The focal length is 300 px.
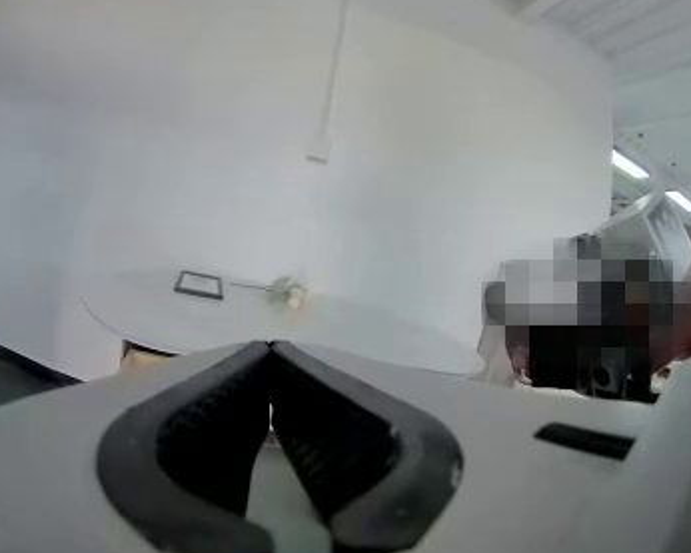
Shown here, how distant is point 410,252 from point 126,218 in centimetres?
120.7

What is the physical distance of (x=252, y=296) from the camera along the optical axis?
102.5 centimetres

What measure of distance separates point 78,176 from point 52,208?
0.191m

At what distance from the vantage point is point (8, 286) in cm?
86.4

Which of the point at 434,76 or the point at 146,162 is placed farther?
the point at 434,76

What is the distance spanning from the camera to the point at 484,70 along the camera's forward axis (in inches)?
50.93

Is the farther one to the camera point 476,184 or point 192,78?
point 476,184

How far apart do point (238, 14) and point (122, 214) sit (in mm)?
1002

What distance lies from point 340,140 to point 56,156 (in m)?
1.232

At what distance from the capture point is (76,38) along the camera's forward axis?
68.9cm

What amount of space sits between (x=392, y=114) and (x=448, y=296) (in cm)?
86.4

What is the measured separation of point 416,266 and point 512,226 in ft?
1.913

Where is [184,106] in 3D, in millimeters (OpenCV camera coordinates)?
(-617, -656, 935)

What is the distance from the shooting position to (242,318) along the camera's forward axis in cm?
82.1

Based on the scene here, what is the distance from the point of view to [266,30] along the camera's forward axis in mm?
952

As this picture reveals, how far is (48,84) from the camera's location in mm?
706

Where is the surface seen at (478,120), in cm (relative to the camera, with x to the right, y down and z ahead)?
(67.9, -70.7, 133.2)

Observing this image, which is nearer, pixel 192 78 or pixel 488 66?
pixel 192 78

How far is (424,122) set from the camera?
4.100 feet

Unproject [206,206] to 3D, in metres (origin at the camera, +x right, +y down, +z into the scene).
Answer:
(-0.533, -0.258, 1.059)

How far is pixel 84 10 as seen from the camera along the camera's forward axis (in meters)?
0.657
